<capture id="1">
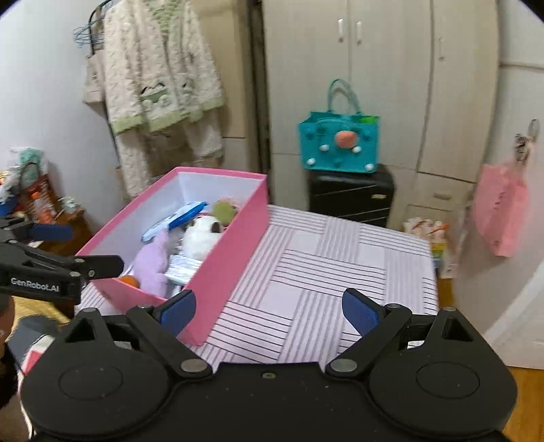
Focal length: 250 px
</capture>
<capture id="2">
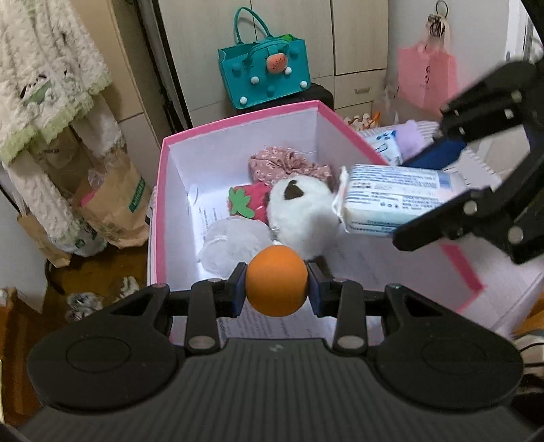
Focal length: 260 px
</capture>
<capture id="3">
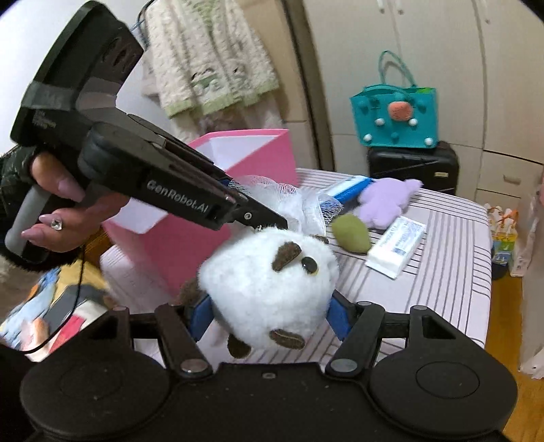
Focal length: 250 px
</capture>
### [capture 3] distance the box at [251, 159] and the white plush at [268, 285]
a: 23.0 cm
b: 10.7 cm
a

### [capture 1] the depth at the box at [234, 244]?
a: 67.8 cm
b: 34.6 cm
b

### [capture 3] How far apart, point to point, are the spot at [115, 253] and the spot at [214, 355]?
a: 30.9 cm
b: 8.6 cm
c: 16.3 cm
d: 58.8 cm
a

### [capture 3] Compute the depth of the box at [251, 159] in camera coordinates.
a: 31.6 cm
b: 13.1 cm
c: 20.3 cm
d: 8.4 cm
a

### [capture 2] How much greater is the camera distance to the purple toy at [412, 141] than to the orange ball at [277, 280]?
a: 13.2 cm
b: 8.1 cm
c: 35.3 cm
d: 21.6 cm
d

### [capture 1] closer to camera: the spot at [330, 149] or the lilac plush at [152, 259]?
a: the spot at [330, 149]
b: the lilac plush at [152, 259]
b

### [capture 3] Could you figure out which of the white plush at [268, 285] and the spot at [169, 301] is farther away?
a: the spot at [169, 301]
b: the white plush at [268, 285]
a

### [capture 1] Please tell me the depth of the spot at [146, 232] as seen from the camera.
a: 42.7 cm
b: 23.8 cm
a

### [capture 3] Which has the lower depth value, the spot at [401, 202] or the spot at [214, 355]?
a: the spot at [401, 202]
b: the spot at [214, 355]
b

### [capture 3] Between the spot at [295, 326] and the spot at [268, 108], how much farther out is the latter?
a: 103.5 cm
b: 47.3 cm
a

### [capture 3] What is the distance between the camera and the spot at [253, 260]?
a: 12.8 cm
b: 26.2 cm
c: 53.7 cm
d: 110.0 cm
a

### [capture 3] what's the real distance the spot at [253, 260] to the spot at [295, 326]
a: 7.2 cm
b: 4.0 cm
b

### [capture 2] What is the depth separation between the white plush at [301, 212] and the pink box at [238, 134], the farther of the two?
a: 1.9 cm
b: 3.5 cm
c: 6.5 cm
c

